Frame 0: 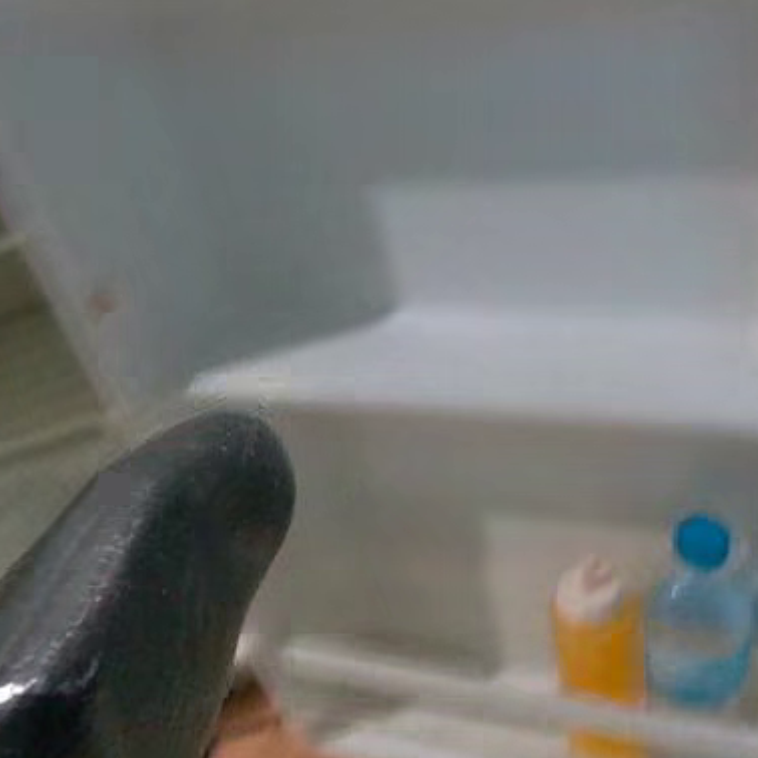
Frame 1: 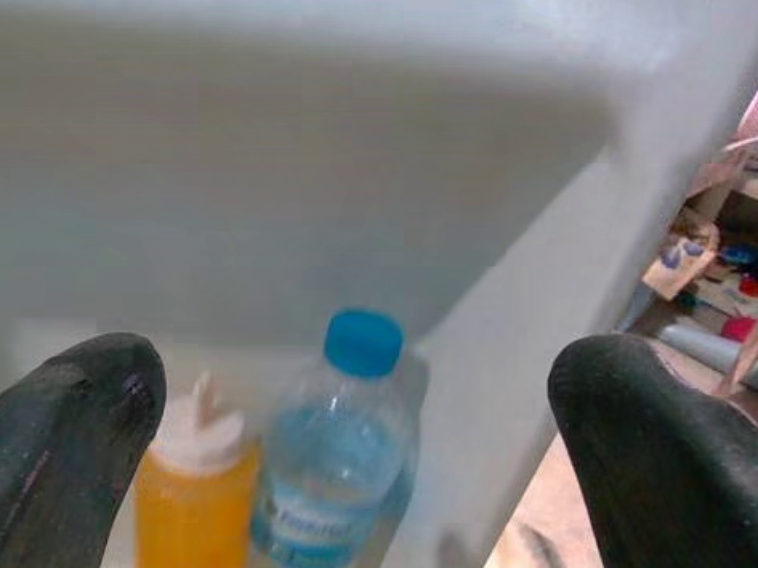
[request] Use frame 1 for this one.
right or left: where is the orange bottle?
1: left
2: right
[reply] 1: left
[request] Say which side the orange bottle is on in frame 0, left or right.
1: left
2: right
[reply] 2: right
